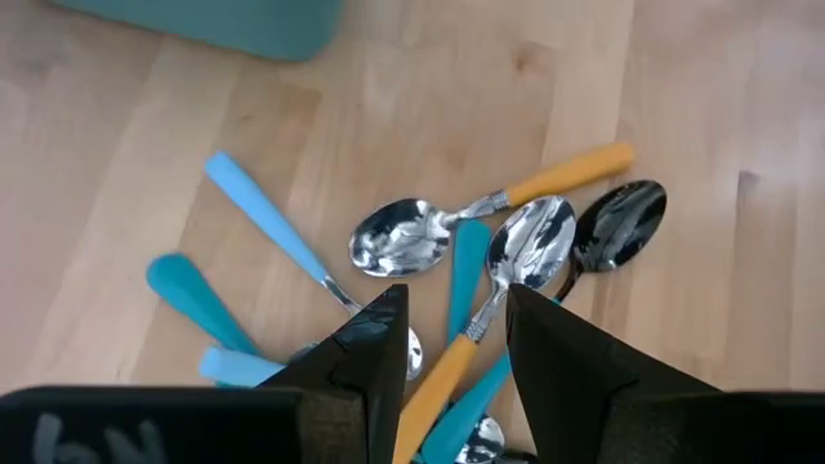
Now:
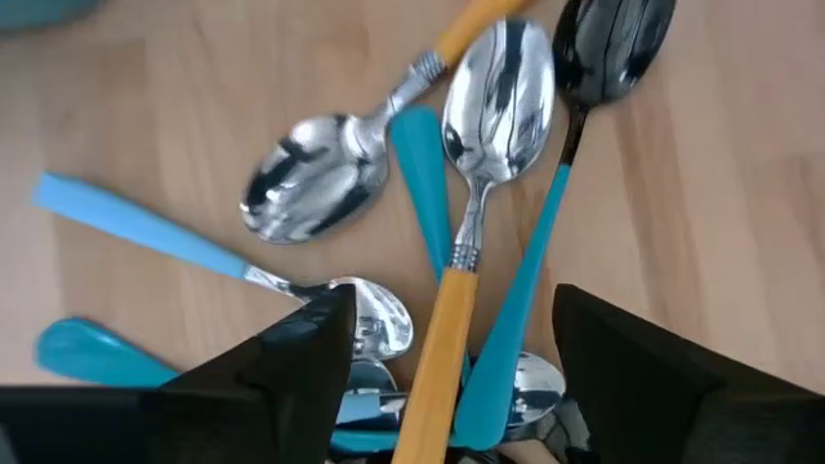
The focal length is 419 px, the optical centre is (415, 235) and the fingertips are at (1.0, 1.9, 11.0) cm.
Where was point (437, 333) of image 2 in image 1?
[435, 376]
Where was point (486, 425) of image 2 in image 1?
[444, 453]
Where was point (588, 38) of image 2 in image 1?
[599, 230]
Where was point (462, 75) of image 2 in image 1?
[519, 218]
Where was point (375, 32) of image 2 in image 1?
[470, 160]
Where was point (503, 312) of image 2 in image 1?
[480, 382]
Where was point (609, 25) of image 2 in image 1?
[612, 229]
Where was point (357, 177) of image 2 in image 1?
[435, 249]
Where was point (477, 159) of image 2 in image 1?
[507, 273]
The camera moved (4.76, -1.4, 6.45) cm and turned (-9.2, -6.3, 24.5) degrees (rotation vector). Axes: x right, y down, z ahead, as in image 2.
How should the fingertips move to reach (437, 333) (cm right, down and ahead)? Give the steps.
In image 1: (435, 376)
Lens distortion: small
Corrected for the turn = (435, 376) rotated by (9.2, 6.3, -24.5) degrees = (521, 278)
Disparity in x = 521 − 437 = 84 px
Pixels from centre = 521 − 415 = 106 px
Depth = (focal length × move right − pixels from centre × move ahead) ÷ disparity = (419 × 4.76 − 106 × 6.45) ÷ 84 = (1994.44 − 683.7) ÷ 84 = 1310.74 ÷ 84 = 15.6 cm
Right of the camera = (x − centre x) × depth ÷ focal length = (437 − 415) × 15.6 ÷ 419 = 0.8 cm
Down from the camera = (y − centre y) × depth ÷ focal length = (333 − 235) × 15.6 ÷ 419 = 3.6 cm
From the fingertips = (right, down, depth) − fingertips = (0.8, 3.6, 15.6) − (1.0, 1.9, 11.0) = (-0.2, 1.7, 4.6) cm
If I closed now, would that point be between the fingertips? no
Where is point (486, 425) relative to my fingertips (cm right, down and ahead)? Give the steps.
In image 1: (444, 453)
Lens distortion: small
Corrected for the turn = (444, 453) rotated by (9.2, 6.3, -24.5) degrees = (557, 340)
Disparity in y = 340 − 425 = -85 px
Pixels from centre = 340 − 235 = 105 px
Depth = (focal length × move down − pixels from centre × move ahead) ÷ disparity = (419 × (-1.4) − 105 × 6.45) ÷ (-85) = (-586.6 − 677.25) ÷ (-85) = -1263.85 ÷ (-85) = 14.9 cm
Right of the camera = (x − centre x) × depth ÷ focal length = (486 − 415) × 14.9 ÷ 419 = 2.5 cm
Down from the camera = (y − centre y) × depth ÷ focal length = (425 − 235) × 14.9 ÷ 419 = 6.8 cm
From the fingertips = (right, down, depth) − fingertips = (2.5, 6.8, 14.9) − (1.0, 1.9, 11.0) = (1.5, 4.9, 3.9) cm
If I closed now, would that point be between the fingertips? no
